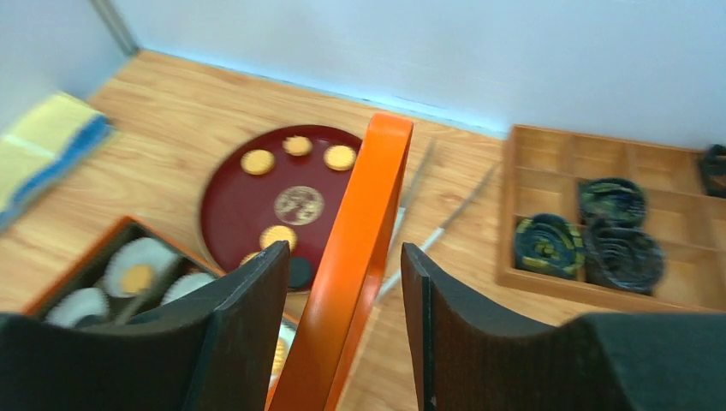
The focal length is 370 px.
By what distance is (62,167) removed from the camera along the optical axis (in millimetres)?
623

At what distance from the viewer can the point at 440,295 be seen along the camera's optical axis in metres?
0.089

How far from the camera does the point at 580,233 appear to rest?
474 millimetres

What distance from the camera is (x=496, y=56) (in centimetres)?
55.0

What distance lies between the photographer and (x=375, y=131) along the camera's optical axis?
0.145 meters

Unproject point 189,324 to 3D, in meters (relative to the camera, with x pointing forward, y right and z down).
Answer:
(0.066, -0.031, 0.022)

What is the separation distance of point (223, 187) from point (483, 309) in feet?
1.883

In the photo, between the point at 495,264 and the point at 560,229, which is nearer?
the point at 560,229

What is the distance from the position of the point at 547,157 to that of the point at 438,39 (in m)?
0.258

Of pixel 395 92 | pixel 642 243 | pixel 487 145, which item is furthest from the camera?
pixel 395 92

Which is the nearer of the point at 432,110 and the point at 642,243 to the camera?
the point at 642,243

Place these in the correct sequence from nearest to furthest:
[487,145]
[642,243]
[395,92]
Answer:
[642,243]
[487,145]
[395,92]

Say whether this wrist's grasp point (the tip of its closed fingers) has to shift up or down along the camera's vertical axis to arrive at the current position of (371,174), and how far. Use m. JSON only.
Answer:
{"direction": "up", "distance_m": 0.030}

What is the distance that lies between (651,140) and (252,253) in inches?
24.81

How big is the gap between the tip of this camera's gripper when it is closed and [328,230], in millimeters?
401

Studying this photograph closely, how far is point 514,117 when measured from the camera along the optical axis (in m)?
0.621

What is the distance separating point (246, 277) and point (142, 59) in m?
0.896

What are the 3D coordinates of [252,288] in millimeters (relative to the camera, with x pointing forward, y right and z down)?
(96, -28, 22)

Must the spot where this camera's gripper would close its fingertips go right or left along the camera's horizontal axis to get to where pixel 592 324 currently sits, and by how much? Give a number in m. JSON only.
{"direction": "right", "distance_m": 0.027}

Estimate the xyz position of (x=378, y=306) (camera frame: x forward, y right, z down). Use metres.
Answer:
(0.487, 0.026, 0.137)

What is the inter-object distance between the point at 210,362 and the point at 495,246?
511 mm

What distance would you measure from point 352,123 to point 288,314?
354mm

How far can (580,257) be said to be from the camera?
1.481ft

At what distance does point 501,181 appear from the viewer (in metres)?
0.587

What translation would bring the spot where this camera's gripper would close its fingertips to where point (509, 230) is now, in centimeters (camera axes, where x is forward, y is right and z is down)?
(33.9, 20.6, 1.7)

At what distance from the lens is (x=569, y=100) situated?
562 mm
